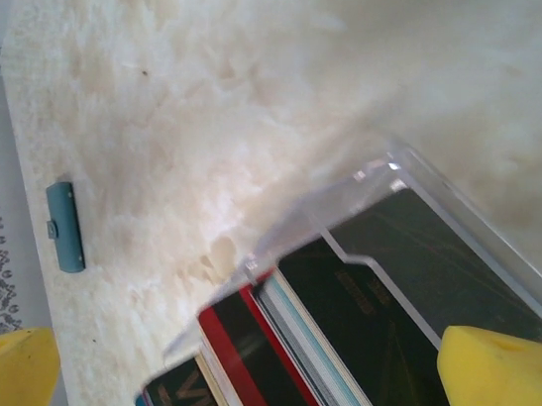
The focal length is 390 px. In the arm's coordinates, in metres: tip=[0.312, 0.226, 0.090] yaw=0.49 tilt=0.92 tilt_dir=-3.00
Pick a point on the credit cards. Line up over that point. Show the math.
Credit cards: pixel (257, 353)
Going straight down, the gripper lands at: (310, 318)
Error right in the image ~ -0.017 m
Error up in the image ~ -0.016 m
Image right, in the arm's axes = (cos(yaw), sin(yaw)) = (cos(0.49), sin(0.49)) = (0.882, 0.471)
Image up, in the arm's axes = (-sin(yaw), cos(yaw)) = (-0.471, 0.882)
Move = error right * image right + error up * image up = -0.017 * (0.882, 0.471) + (-0.016) * (-0.471, 0.882) = (-0.007, -0.022) m
Target = tip + move = (0.312, 0.226) + (-0.007, -0.022) = (0.305, 0.204) m
Distance to move = sqrt((-0.007)**2 + (-0.022)**2) = 0.023 m
Already lined up (within 0.02 m)? 0.023 >= 0.02, so no
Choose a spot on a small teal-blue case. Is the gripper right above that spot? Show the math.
Small teal-blue case: pixel (65, 224)
Going straight down, the gripper lands at: (310, 318)
Error right in the image ~ -0.393 m
Error up in the image ~ -0.051 m (as if seen from straight overhead; perspective puts the point's pixel above the landing spot)
Image right, in the arm's axes = (cos(yaw), sin(yaw)) = (cos(0.49), sin(0.49)) = (0.882, 0.471)
Image up, in the arm's axes = (-sin(yaw), cos(yaw)) = (-0.471, 0.882)
Move = error right * image right + error up * image up = -0.393 * (0.882, 0.471) + (-0.051) * (-0.471, 0.882) = (-0.323, -0.230) m
Target = tip + move = (0.312, 0.226) + (-0.323, -0.230) = (-0.011, -0.004) m
Distance to move = sqrt((-0.323)**2 + (-0.230)**2) = 0.397 m
Lined up (within 0.02 m)? 0.397 >= 0.02, so no
